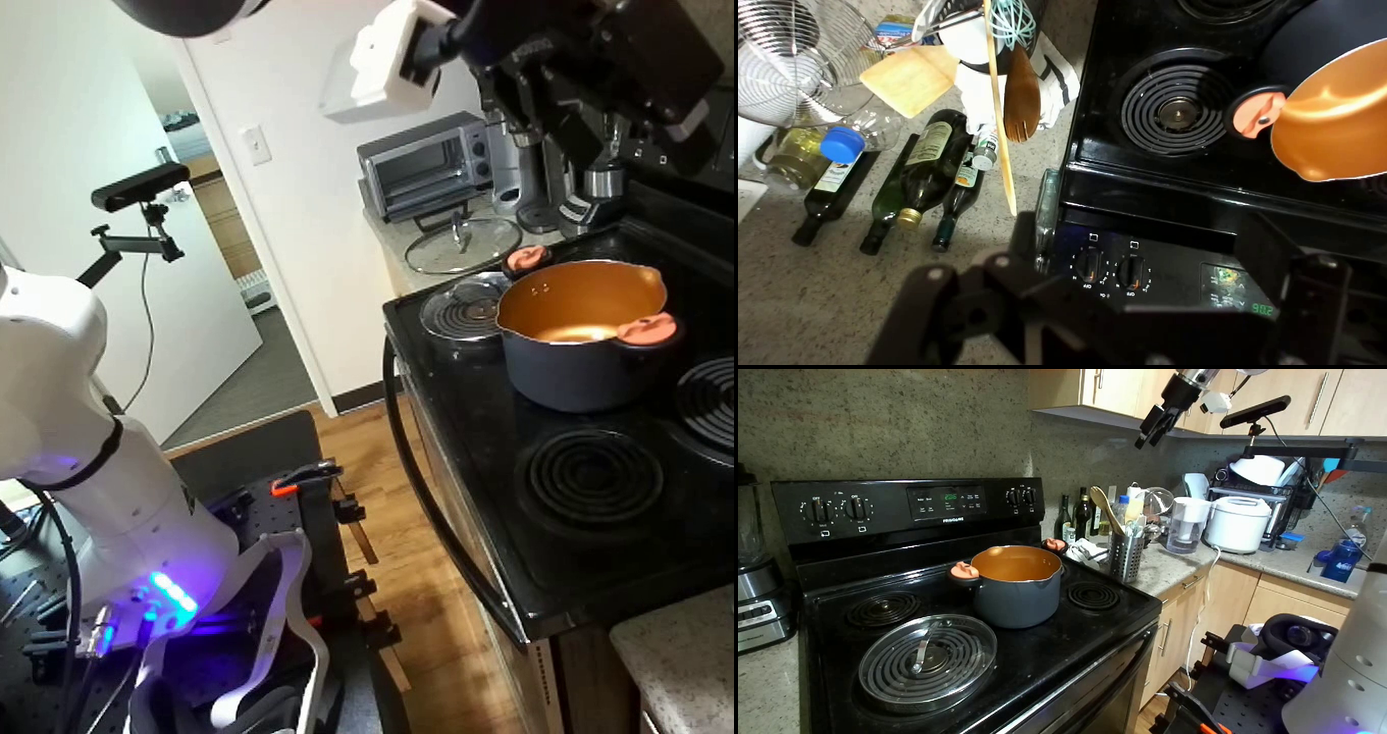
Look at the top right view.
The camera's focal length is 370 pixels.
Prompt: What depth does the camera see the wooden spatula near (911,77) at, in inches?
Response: 14.8 inches.

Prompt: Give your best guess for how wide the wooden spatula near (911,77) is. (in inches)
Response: 2.5 inches.

